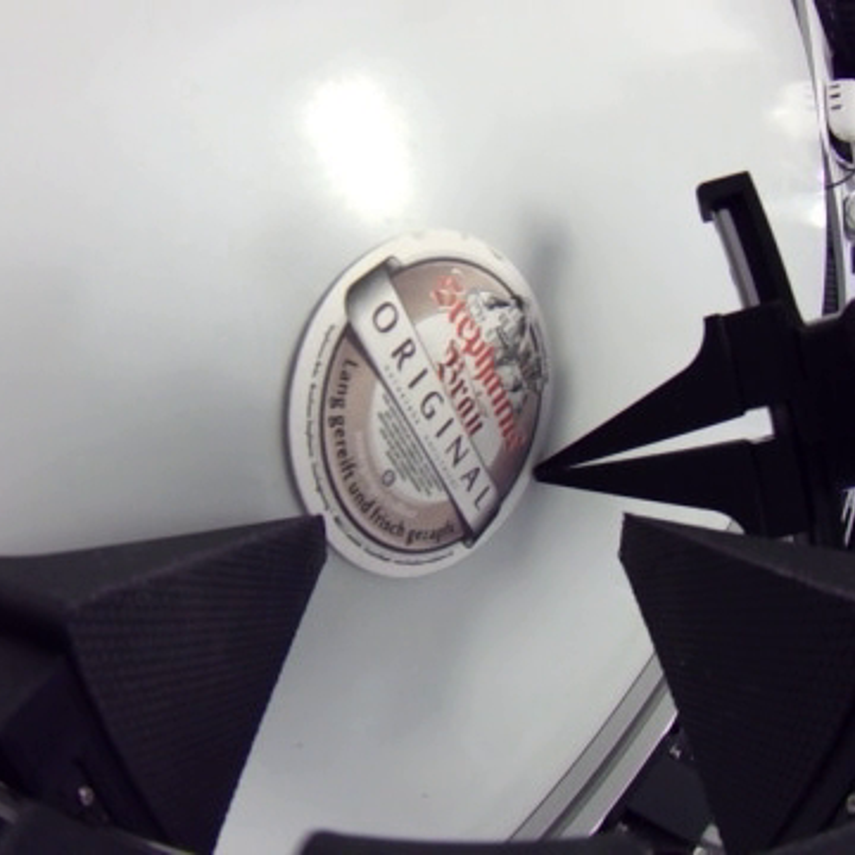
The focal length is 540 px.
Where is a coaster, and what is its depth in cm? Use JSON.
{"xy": [412, 393], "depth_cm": 14.2}
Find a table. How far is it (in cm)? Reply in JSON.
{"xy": [93, 217], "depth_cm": 8.3}
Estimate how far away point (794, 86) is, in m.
0.528
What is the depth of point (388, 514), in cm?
14.1
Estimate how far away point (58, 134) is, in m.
0.074
